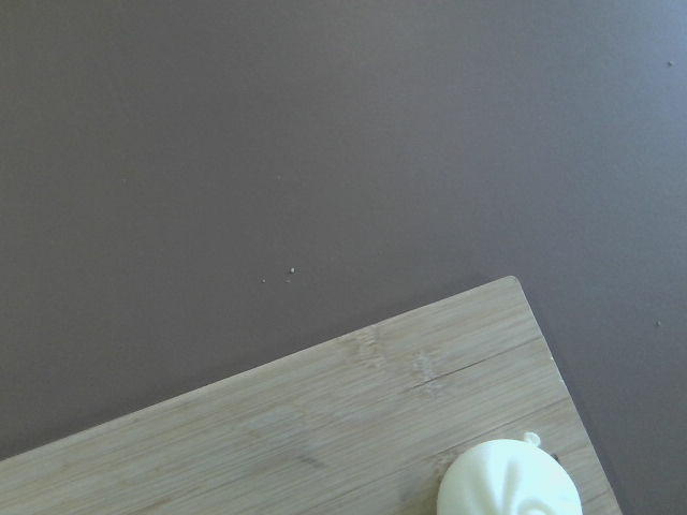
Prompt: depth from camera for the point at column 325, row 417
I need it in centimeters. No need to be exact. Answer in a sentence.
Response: Measured from the camera, the point at column 325, row 417 is 22 cm away.

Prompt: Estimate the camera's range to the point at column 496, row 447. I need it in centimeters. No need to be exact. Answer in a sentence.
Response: In this image, the depth of the point at column 496, row 447 is roughly 21 cm.

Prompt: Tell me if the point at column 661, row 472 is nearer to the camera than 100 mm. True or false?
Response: false

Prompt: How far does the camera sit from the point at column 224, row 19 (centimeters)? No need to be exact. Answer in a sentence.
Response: The camera is separated from the point at column 224, row 19 by 29 cm.

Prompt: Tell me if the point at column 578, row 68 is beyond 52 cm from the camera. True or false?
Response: false

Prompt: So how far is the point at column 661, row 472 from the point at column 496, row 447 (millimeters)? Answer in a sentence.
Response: Taking depth into account, the point at column 661, row 472 and the point at column 496, row 447 are 111 mm apart.

